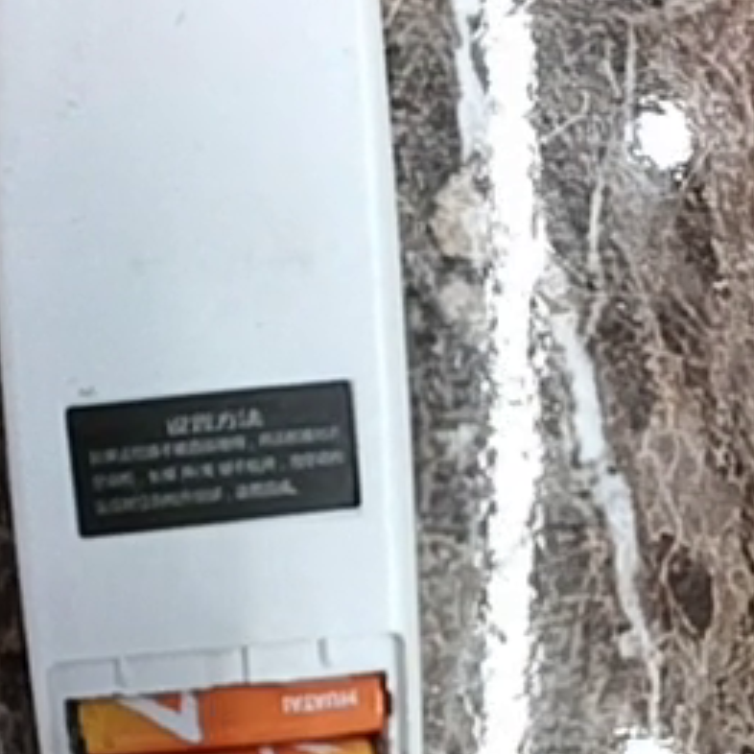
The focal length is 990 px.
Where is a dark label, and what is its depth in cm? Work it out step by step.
Pixel: (234, 456)
Opposite edges: (73, 473), (356, 442)
Size in the image = sqrt((356 - 73)**2 + (473 - 442)**2) = 285 px
True size ~ 3.7 cm
Depth = focal length * true size / size in the image = 990 * 3.7 / 285 = 12.9 cm
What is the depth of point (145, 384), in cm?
12.4
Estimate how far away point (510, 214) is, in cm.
14.5
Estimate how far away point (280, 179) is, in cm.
12.3
